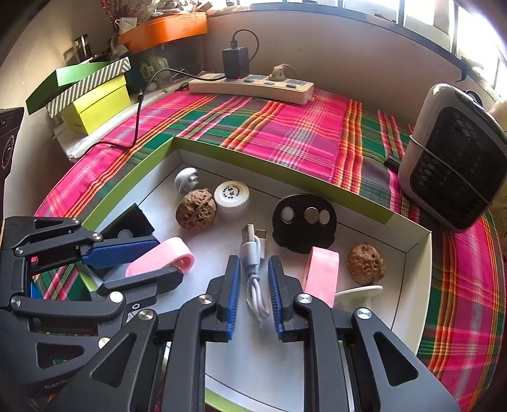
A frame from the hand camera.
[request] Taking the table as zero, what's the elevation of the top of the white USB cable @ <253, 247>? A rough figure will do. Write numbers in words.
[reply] Two centimetres
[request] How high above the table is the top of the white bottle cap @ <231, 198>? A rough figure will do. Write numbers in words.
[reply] Two centimetres
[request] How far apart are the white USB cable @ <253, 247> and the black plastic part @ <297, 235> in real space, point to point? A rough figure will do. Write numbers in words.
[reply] Three centimetres
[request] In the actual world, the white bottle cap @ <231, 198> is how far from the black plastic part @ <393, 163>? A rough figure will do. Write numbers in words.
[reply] Twenty centimetres
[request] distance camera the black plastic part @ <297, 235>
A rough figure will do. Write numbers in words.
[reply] Twelve centimetres
